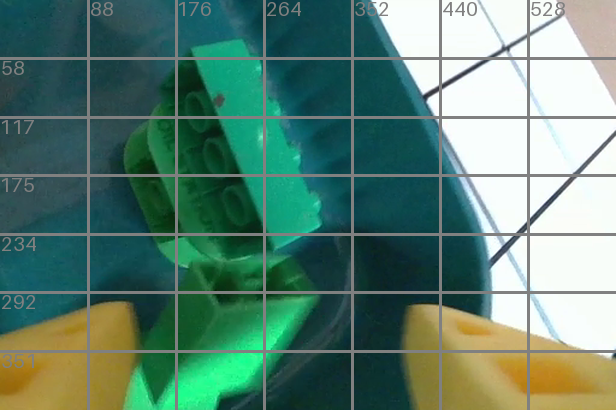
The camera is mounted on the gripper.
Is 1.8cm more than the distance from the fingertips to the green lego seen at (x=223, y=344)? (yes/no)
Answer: no
